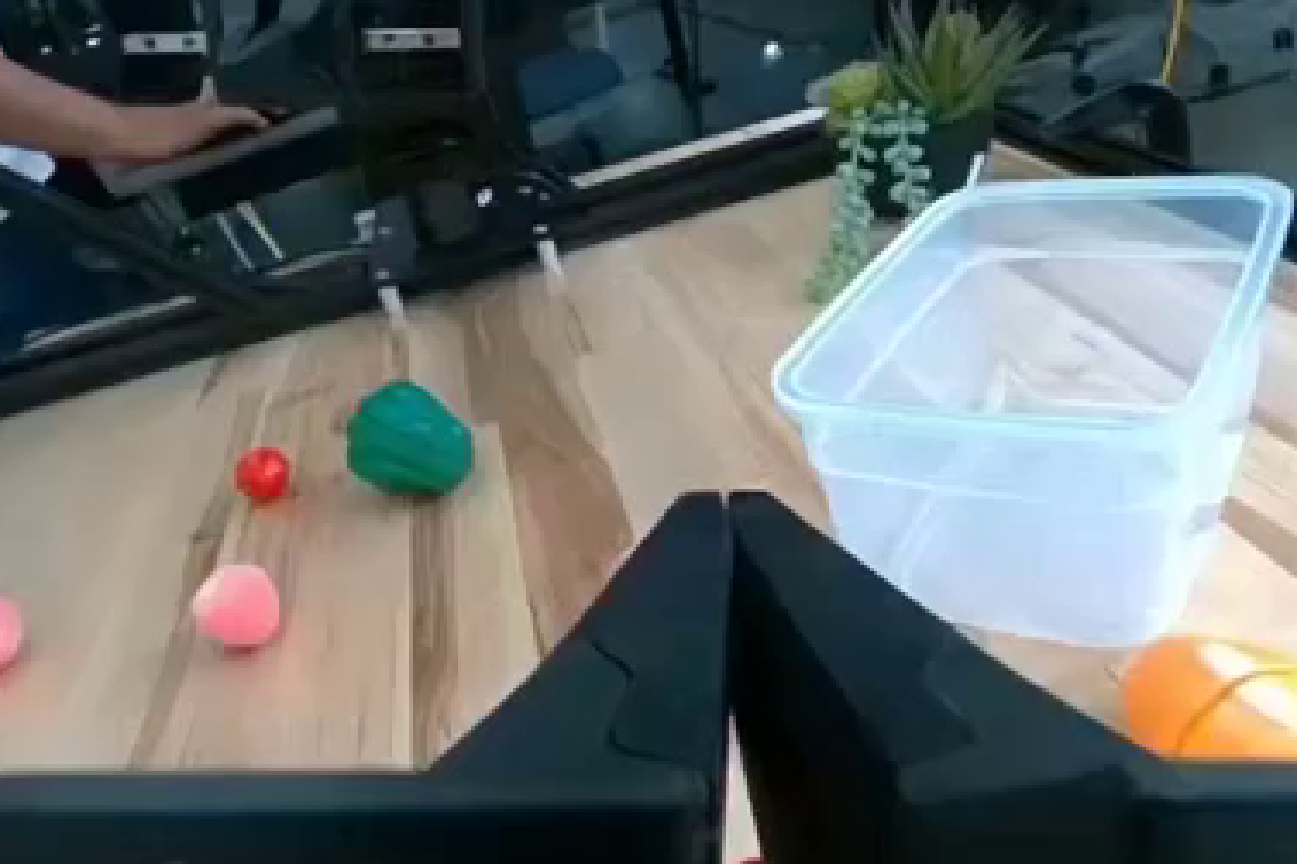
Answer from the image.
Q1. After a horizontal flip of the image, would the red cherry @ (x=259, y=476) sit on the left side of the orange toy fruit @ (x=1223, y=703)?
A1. No

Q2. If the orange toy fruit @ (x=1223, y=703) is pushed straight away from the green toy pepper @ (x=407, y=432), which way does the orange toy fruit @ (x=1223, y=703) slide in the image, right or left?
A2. Right

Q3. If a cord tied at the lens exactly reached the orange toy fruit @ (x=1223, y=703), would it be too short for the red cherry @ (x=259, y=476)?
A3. Yes

